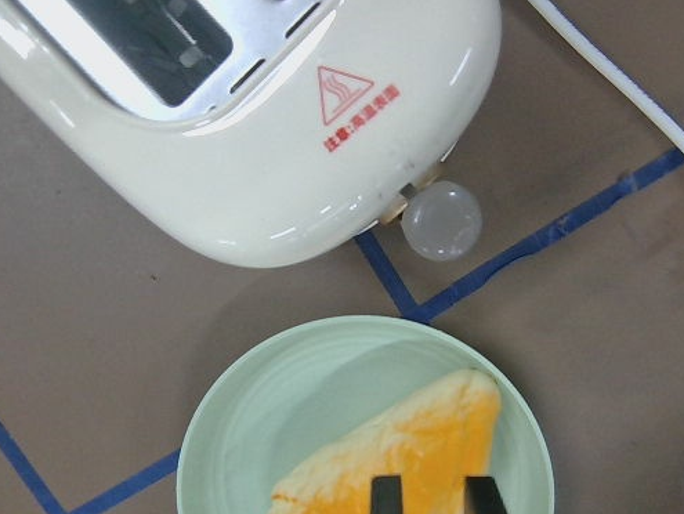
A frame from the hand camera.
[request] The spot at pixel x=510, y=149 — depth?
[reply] The depth is 32.5 cm.
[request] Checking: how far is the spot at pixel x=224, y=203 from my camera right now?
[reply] Its depth is about 18.8 cm.
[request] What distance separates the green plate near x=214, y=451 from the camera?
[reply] 35.1 cm, roughly.
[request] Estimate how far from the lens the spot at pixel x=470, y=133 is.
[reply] That's 32.6 cm.
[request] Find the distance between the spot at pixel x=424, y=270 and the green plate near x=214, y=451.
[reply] Approximately 15.1 cm.
